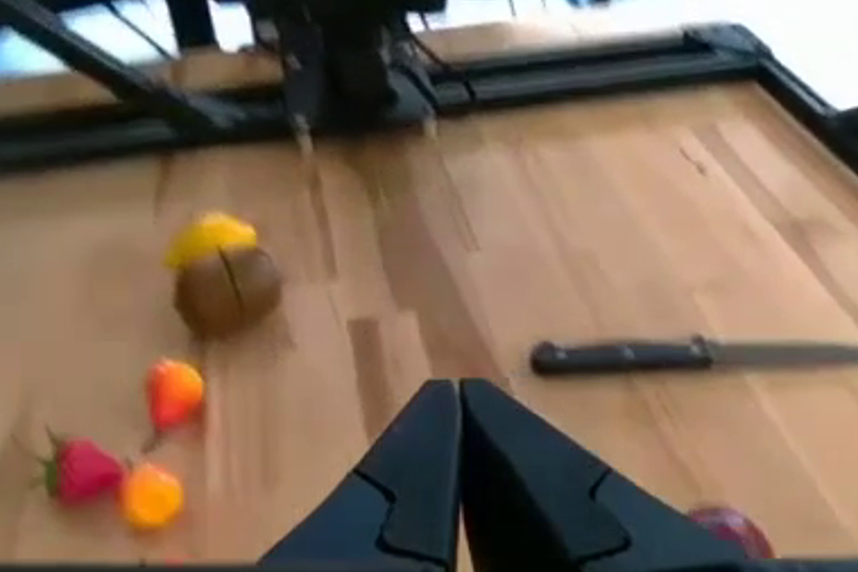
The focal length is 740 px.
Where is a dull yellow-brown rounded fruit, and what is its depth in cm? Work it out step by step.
Pixel: (229, 281)
Edge pixels: (178, 307), (279, 274)
Apparent span = sqrt((279 - 178)**2 + (307 - 274)**2) = 106 px
True span ~ 6.5 cm
Depth = focal length * true span / apparent span = 740 * 6.5 / 106 = 45.4 cm
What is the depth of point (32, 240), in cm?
54.0
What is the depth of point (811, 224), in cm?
52.5
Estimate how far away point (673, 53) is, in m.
0.694
